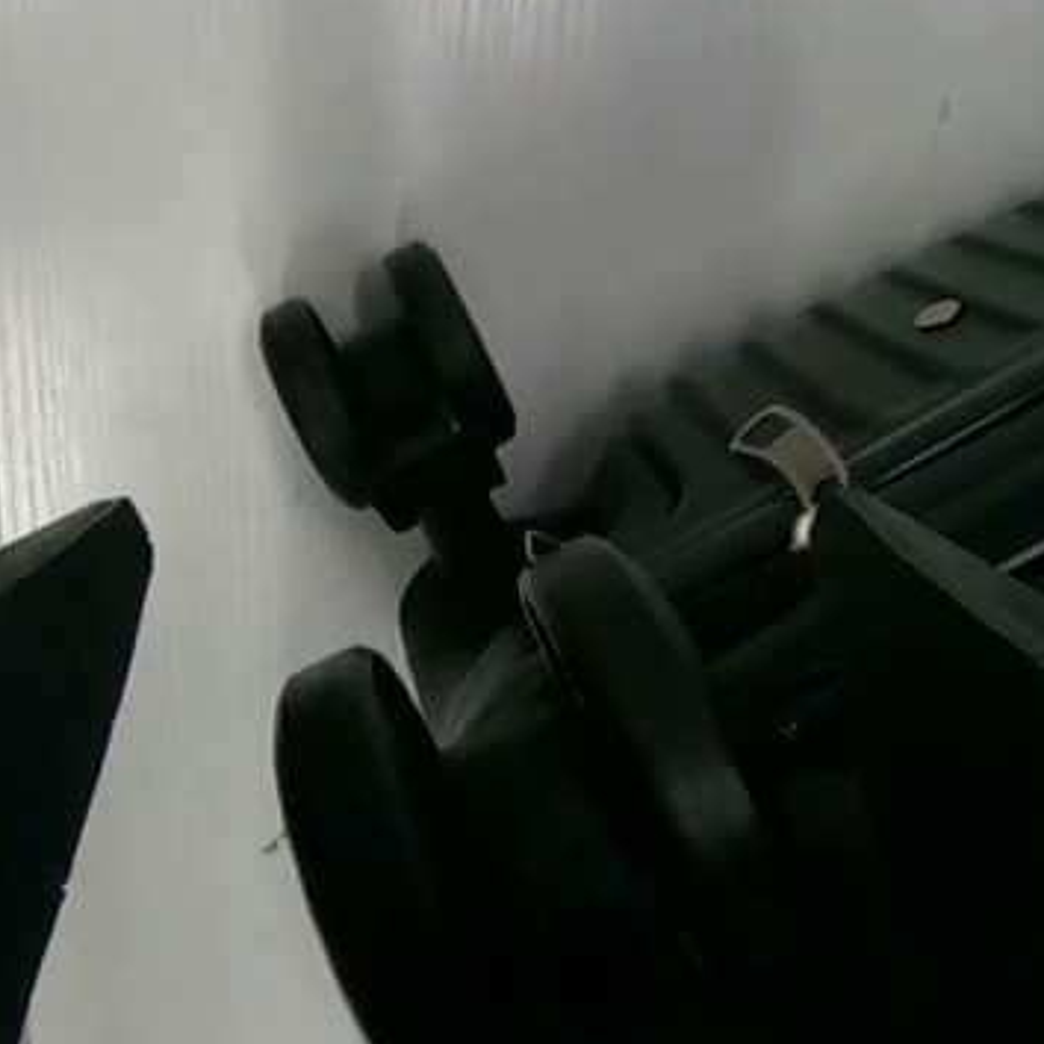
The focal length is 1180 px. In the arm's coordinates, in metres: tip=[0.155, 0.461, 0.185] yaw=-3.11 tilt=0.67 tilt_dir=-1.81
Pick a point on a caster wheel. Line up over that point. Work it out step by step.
Caster wheel: at (426, 290)
Going straight down, the gripper lands at: (364, 288)
Offset right in the picture ≈ 0.010 m
Offset up in the picture ≈ 0.007 m
Picture right, in the arm's axes = (cos(yaw), sin(yaw)) = (cos(-3.11), sin(-3.11)) = (-1.000, -0.032)
Picture up, in the arm's axes = (-sin(yaw), cos(yaw)) = (0.032, -1.000)
Move = offset right × picture right + offset up × picture up = 0.010 × (-1.000, -0.032) + 0.007 × (0.032, -1.000) = (-0.010, -0.007) m
New position = tip + move = (0.155, 0.461) + (-0.010, -0.007) = (0.145, 0.454) m
Length of the move = √((-0.010)² + (-0.007)²) = 0.012 m
Lined up before moving (within 0.02 m)? 0.012 < 0.02, so yes
